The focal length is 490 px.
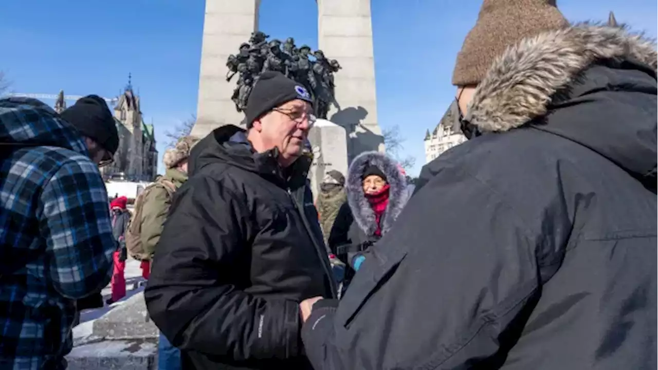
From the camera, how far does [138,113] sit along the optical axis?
6788cm

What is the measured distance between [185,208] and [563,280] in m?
1.21

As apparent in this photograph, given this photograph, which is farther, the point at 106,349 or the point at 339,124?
the point at 339,124

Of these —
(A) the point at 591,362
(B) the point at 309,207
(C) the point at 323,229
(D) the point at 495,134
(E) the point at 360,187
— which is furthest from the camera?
(C) the point at 323,229

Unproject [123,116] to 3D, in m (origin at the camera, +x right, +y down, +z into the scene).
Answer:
(-27.51, -9.19, 66.06)

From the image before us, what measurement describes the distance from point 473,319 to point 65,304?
139 centimetres

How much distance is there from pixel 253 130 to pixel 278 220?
0.53 metres

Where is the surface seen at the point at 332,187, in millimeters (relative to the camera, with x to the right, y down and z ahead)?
(41, 35, 6102)

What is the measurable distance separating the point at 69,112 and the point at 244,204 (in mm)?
1154

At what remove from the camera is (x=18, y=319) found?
1.50m

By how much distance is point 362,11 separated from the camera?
14.9 meters

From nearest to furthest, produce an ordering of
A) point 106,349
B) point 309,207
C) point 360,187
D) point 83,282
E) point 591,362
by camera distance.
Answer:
point 591,362 < point 83,282 < point 309,207 < point 106,349 < point 360,187

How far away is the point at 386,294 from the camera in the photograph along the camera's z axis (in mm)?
896

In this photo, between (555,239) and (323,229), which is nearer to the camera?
(555,239)

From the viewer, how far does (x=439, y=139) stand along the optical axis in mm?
59906

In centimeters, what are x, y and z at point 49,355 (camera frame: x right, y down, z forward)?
(-90, 55, 159)

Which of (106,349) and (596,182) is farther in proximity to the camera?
(106,349)

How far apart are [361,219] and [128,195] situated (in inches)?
604

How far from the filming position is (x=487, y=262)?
0.82m

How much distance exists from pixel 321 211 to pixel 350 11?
1038 cm

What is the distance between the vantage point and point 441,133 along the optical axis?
5762 centimetres

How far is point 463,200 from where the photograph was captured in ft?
2.89

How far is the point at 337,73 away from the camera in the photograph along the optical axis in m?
14.2
